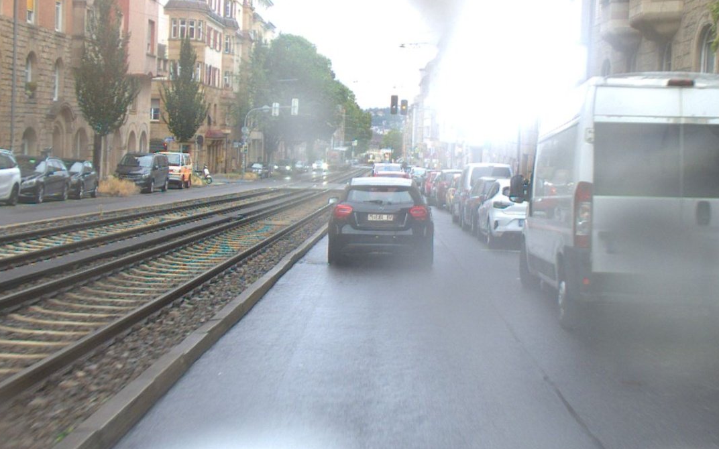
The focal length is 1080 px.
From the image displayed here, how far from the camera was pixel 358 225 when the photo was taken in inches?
680

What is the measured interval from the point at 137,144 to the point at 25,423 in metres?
64.7

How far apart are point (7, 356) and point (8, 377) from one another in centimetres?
96

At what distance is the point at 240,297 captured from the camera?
516 inches

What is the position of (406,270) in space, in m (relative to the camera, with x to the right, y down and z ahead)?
(0.80, 0.73, 18.27)

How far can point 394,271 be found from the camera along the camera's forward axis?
17377mm

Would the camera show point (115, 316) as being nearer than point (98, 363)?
No

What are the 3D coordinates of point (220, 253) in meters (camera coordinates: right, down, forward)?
(-2.77, 0.56, 21.72)

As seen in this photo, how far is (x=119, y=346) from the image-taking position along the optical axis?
9420mm

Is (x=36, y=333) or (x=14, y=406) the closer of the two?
(x=14, y=406)

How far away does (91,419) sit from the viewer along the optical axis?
20.1 ft

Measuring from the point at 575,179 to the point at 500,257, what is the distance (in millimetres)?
11590

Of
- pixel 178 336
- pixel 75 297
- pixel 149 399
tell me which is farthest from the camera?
pixel 75 297

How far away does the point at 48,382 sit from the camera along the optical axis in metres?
7.74

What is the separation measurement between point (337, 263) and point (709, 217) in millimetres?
7939

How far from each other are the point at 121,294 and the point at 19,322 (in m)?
2.99

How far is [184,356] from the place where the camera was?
833cm

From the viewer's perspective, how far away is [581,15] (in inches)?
1550

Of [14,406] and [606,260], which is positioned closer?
[14,406]

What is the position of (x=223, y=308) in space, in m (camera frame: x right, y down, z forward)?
(-1.51, 0.89, 12.13)

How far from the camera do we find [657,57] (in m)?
27.8

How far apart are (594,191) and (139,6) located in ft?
195

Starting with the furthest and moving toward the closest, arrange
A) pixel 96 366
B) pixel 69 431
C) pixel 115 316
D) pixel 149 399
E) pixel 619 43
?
pixel 619 43, pixel 115 316, pixel 96 366, pixel 149 399, pixel 69 431
